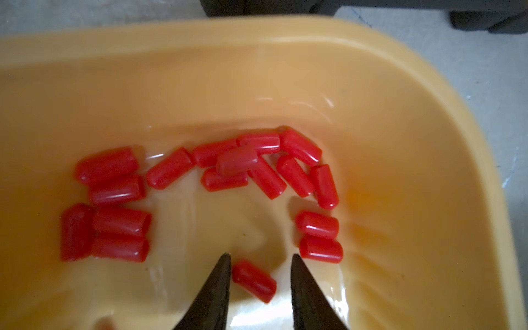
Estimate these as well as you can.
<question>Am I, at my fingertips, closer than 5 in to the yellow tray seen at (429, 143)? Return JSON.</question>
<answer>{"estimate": true}</answer>
